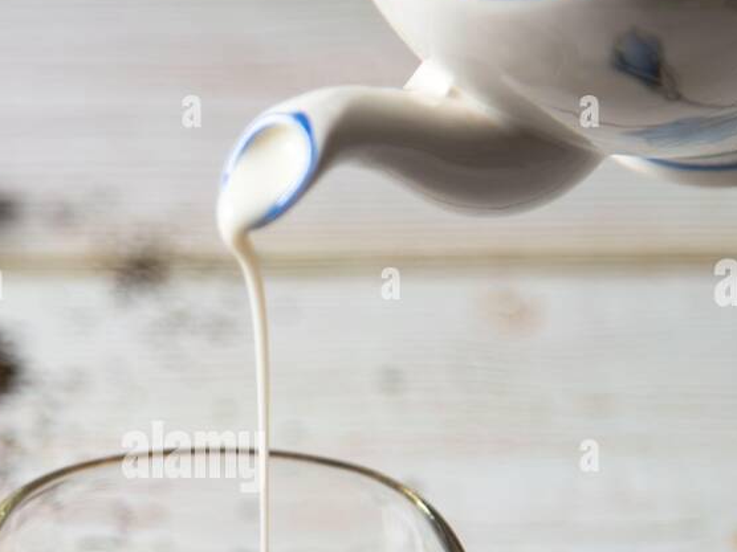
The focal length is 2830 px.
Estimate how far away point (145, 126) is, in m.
0.66
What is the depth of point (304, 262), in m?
0.62
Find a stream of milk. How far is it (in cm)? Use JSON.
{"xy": [233, 223], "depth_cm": 40.8}
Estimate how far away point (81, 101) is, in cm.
67.3
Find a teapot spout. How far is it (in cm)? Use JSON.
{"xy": [399, 147], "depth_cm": 40.3}
